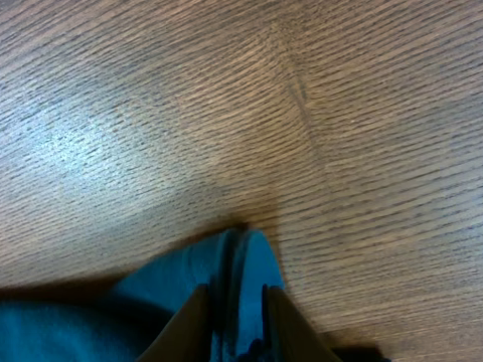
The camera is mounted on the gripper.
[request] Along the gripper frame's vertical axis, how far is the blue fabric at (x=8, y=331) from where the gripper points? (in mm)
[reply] Roughly 79 mm down.
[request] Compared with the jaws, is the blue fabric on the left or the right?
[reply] I'd say left.
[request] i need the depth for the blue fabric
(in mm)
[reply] 178 mm or so.
